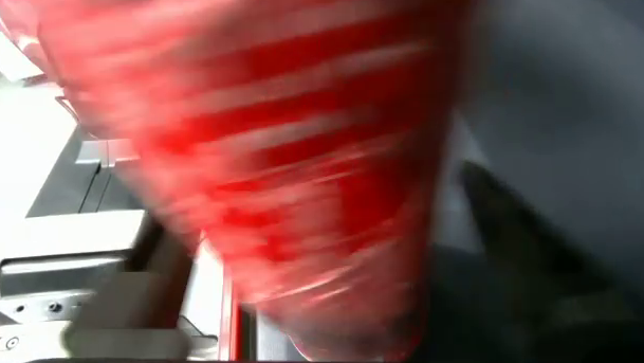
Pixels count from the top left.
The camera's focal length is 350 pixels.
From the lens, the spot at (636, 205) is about 18.6 cm away.
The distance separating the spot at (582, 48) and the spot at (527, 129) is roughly 11.1 cm.
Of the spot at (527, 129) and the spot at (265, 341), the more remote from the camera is the spot at (527, 129).
